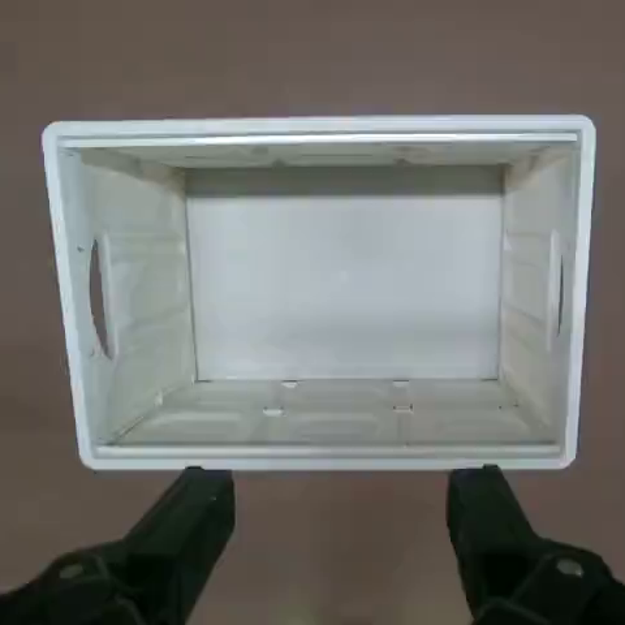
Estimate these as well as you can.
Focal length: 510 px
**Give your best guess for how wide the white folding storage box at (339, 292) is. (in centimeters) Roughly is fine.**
27

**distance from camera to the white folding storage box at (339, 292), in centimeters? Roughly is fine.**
59

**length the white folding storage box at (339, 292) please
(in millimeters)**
408

